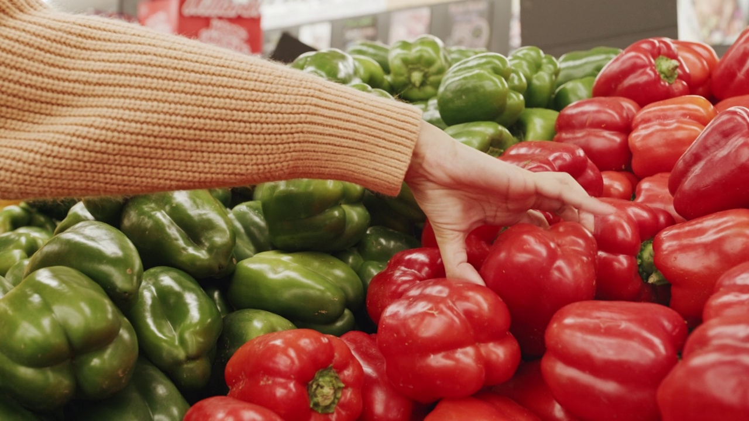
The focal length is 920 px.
<question>How wide does the hand have to open to take the red bell pepper @ (447, 341)?</question>
<answer>Around 8.4 cm.</answer>
<question>Would a 5 cm slot accommodate the bell pepper stem @ (325, 390) widthwise? Yes or no?</question>
<answer>Yes.</answer>
<question>How long is the green bell pepper @ (297, 287), measured along its longest visible side?</question>
<answer>Around 10.6 cm.</answer>
<question>What's the camera depth reading for the red bell pepper @ (447, 341)?</question>
<answer>Around 57.0 cm.</answer>
<question>When you look at this picture and think about how far things are from the camera, which would you say is nearer, the bell pepper stem @ (325, 390) or the green bell pepper @ (297, 287)?</question>
<answer>The bell pepper stem.</answer>
